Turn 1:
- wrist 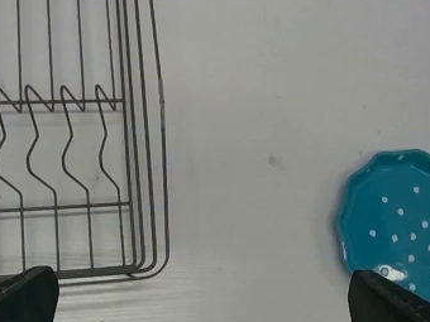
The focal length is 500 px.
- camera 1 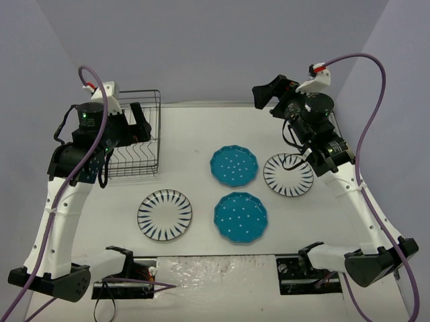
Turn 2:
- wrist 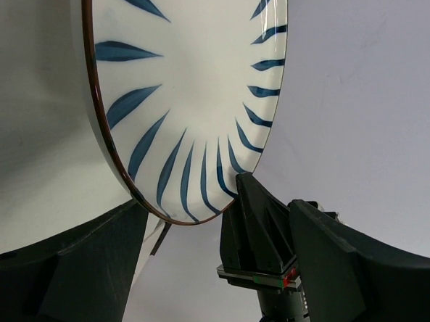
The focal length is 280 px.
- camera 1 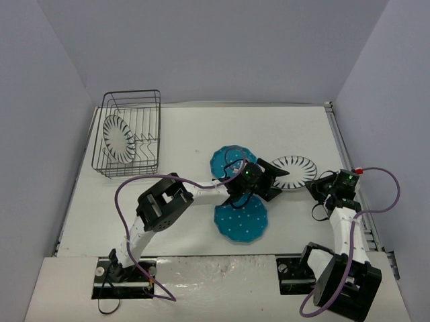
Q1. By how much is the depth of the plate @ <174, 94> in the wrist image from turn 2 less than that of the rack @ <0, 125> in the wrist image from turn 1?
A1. 0.34 meters

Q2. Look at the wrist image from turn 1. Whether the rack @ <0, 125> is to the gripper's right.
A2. nope

